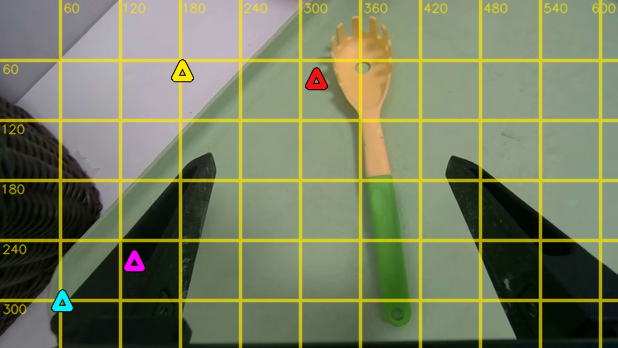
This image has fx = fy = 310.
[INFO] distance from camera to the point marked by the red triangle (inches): 8.2
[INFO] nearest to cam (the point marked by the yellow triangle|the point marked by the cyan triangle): point marked by the cyan triangle
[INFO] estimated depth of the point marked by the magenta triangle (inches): 2.9
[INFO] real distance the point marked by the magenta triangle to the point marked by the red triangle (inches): 6.5
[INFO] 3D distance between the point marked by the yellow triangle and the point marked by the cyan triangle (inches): 7.1
